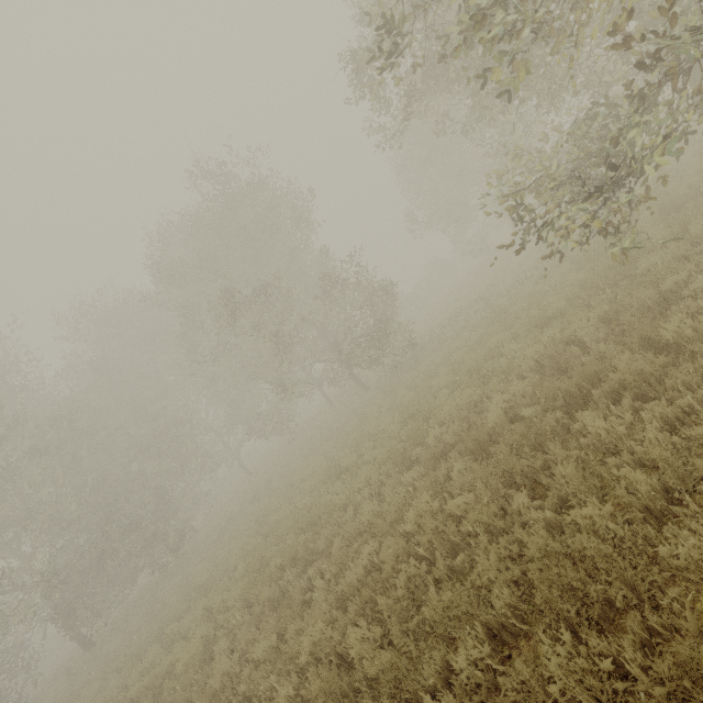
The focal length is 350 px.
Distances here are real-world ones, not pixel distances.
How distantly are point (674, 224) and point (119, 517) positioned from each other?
2467 centimetres

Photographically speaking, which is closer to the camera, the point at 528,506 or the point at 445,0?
the point at 528,506

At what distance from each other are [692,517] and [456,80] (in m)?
11.6

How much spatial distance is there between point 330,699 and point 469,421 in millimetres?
5141

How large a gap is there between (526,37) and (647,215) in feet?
18.1

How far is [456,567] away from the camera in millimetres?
4812

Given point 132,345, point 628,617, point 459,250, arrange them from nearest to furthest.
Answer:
point 628,617 < point 132,345 < point 459,250

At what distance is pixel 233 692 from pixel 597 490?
6805 mm

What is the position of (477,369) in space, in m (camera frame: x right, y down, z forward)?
(3.51, 0.51, 9.80)

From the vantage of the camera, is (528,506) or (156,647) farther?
(156,647)

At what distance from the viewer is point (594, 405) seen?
206 inches

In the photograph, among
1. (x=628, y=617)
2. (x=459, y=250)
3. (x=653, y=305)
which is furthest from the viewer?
(x=459, y=250)

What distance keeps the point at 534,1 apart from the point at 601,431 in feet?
16.9

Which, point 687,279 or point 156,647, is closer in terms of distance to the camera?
point 687,279

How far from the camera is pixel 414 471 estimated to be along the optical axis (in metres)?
7.40

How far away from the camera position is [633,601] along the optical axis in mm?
2963

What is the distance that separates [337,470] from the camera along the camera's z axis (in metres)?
11.3

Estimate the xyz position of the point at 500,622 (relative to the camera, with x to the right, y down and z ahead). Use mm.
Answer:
(1538, 2798, 3633)

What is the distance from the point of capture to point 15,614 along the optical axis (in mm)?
14398

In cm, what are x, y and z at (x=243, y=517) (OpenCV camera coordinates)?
(-504, 775, 1636)

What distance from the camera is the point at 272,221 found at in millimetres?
17547

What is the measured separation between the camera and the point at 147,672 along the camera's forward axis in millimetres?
9594

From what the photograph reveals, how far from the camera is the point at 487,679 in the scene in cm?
338
